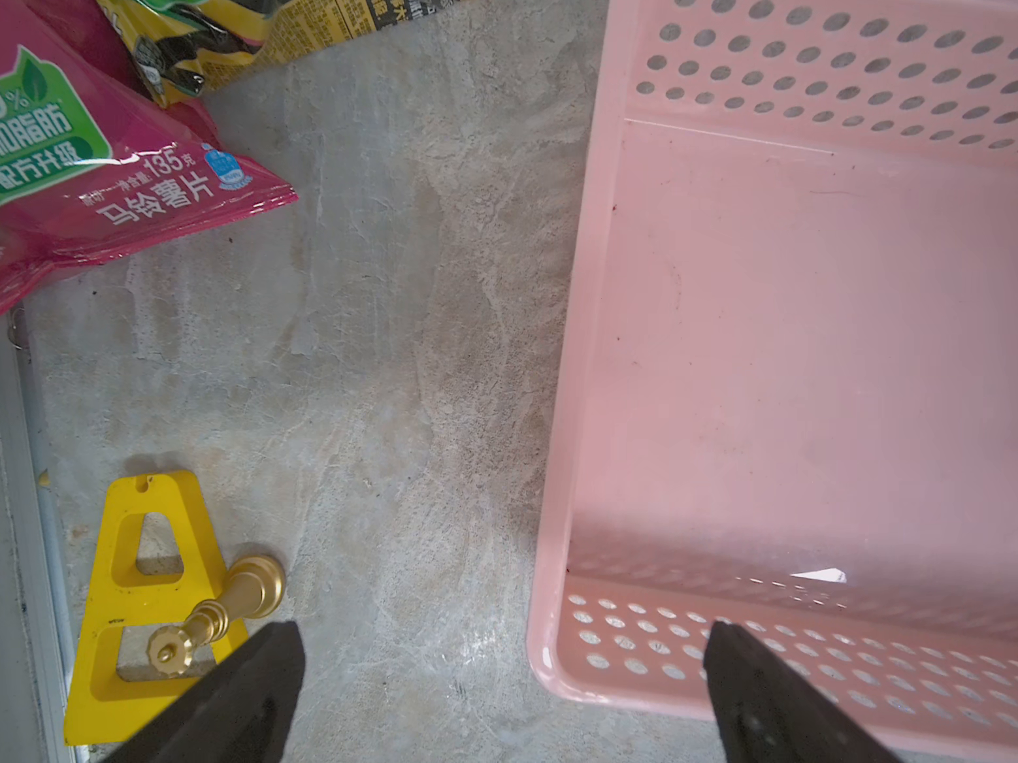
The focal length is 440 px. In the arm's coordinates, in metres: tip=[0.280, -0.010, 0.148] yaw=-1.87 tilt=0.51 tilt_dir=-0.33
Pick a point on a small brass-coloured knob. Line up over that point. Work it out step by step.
Small brass-coloured knob: pixel (222, 614)
Spot straight below the gripper: (502, 498)
Error right in the picture ≈ -0.124 m
Error up in the picture ≈ -0.039 m
Picture right, in the arm's axes = (cos(yaw), sin(yaw)) = (cos(-1.87), sin(-1.87)) = (-0.295, -0.956)
Picture up, in the arm's axes = (-sin(yaw), cos(yaw)) = (0.956, -0.295)
Move = error right · picture right + error up · picture up = -0.124 · (-0.295, -0.956) + (-0.039) · (0.956, -0.295) = (-0.001, 0.130) m
Goal = tip + move = (0.280, -0.010) + (-0.001, 0.130) = (0.279, 0.120) m
Length of the move = √((-0.001)² + 0.130²) = 0.130 m
Already lined up (within 0.02 m)? 0.130 ≥ 0.02, so no
